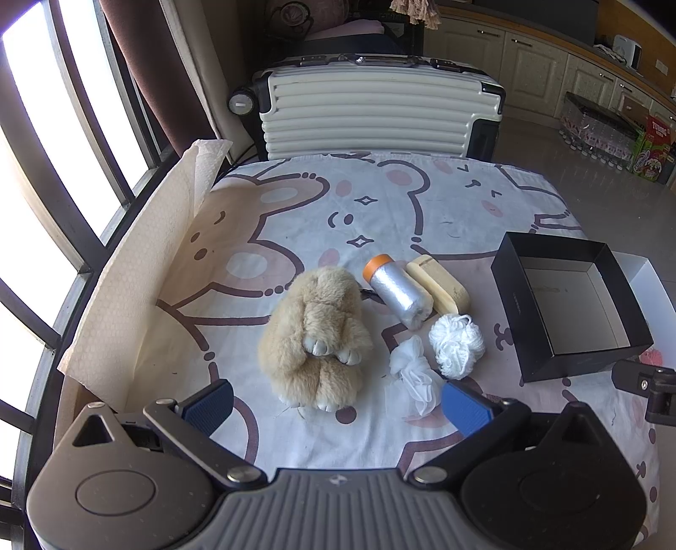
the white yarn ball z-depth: 12.2 inches.
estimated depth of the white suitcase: 19.8 inches.
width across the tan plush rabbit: 4.1 inches.
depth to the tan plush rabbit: 11.2 inches.
